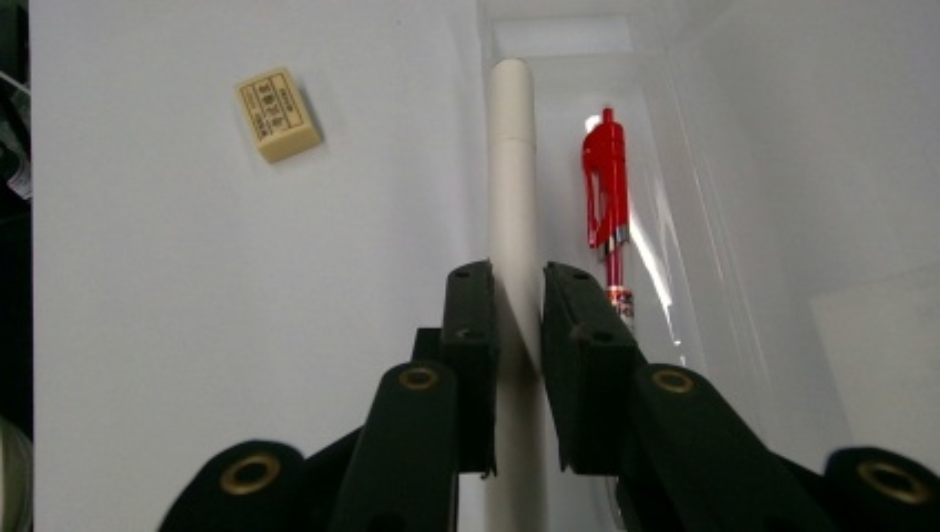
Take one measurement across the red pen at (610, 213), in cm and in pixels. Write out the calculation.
Actual size ≈ 1.5 cm
Opposite edges: (585, 215), (627, 212)
Size in pixels = √((627 - 585)² + (215 - 212)²) = 42 px
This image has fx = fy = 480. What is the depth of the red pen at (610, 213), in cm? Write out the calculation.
Distance from the camera = focal length × actual size / size in pixels = 480 × 1.5 / 42 = 17.1 cm
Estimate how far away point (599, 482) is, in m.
0.151
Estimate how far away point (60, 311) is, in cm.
17.4
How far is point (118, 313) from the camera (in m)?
0.174
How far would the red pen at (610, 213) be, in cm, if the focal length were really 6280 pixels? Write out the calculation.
Distance from the camera = focal length × actual size / size in pixels = 6280 × 1.5 / 42 = 224.3 cm
